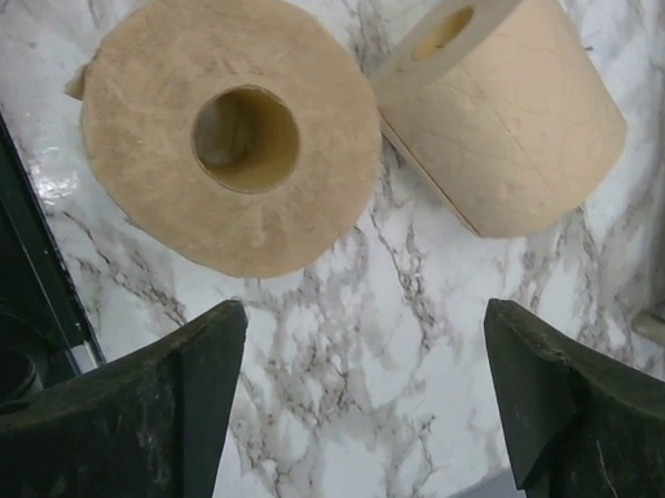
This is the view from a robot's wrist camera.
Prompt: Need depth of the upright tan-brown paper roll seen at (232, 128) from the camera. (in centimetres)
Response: 29.1 cm.

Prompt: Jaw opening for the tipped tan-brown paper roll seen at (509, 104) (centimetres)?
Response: 10.5 cm.

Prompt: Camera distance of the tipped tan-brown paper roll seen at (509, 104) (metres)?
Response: 0.241 m.

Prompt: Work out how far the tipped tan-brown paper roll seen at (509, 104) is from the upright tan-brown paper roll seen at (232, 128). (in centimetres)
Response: 15.5 cm.

